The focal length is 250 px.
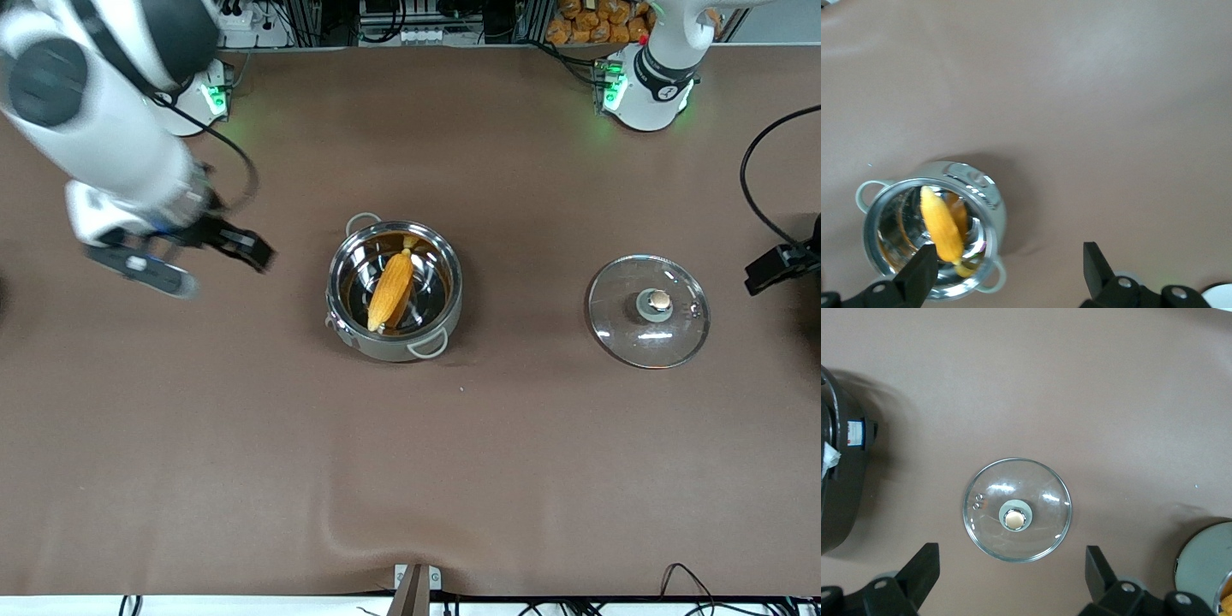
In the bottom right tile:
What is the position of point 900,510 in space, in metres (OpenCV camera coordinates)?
(-0.291, 0.104, 0.562)

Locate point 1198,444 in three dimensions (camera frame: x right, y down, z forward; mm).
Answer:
(375, -45, 543)

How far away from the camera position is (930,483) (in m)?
0.554

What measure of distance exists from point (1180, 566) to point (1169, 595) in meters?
0.547

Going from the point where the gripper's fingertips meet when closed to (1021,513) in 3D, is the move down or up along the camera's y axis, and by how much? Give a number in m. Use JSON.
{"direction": "down", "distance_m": 0.036}

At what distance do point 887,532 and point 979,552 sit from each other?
0.216 m

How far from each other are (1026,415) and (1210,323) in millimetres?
426

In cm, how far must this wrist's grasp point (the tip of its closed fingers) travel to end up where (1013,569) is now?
45.2

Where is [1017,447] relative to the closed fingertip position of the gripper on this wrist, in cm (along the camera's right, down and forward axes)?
(-1.3, -10.0, 38.0)

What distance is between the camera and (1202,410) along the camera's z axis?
1.753 ft

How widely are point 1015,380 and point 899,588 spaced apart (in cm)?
48.4

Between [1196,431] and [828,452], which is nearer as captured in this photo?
[828,452]

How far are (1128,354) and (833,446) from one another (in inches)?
22.83

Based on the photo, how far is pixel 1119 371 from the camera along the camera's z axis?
0.525 metres

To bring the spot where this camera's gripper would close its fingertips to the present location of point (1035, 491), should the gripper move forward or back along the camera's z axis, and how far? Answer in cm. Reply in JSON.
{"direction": "forward", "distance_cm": 39.1}

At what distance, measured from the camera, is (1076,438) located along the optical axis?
54.2 cm

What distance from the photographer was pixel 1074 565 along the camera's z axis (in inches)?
22.68

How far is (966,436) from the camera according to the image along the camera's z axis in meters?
0.542

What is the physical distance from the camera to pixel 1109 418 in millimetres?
537

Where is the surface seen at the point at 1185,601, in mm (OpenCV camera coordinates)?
(59, 52, 94)

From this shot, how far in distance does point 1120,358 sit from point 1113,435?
0.162 meters

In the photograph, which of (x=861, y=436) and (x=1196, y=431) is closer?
(x=861, y=436)

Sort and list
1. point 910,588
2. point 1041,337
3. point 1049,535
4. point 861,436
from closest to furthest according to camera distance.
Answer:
point 910,588 → point 861,436 → point 1041,337 → point 1049,535

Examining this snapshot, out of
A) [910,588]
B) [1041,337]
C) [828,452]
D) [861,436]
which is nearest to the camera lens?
[910,588]

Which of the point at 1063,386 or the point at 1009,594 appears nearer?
the point at 1063,386

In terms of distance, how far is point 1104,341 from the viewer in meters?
0.518

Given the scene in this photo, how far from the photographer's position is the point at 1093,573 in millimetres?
135
